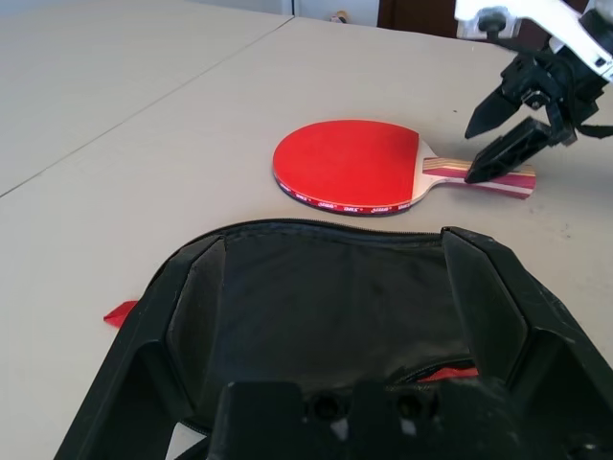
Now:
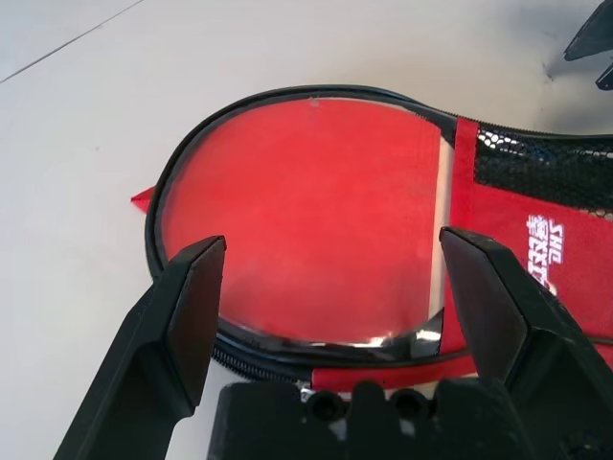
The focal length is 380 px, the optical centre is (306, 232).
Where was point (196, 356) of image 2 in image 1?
on the gripper
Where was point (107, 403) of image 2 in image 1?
on the gripper
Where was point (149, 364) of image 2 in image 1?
on the gripper
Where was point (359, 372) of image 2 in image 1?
hidden
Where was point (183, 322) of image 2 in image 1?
on the gripper
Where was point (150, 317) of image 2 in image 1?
on the gripper
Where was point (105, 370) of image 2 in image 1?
on the gripper
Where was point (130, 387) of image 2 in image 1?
on the gripper
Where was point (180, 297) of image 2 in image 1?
on the gripper
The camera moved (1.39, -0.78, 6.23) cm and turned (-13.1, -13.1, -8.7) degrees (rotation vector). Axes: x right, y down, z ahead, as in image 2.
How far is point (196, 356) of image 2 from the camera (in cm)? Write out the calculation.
In image 1: it moves with the camera, so can't triangulate
Depth ≈ 9.5 cm
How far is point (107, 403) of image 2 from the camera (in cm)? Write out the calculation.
In image 1: it moves with the camera, so can't triangulate
Depth ≈ 6.5 cm
